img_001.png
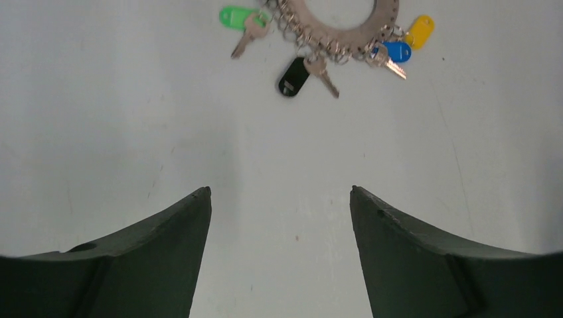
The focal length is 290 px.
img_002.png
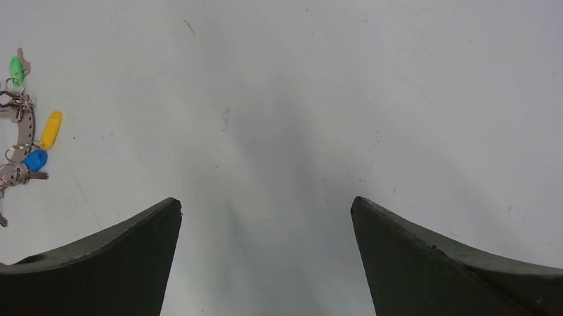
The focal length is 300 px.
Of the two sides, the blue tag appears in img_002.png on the left.
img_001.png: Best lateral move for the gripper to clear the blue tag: left.
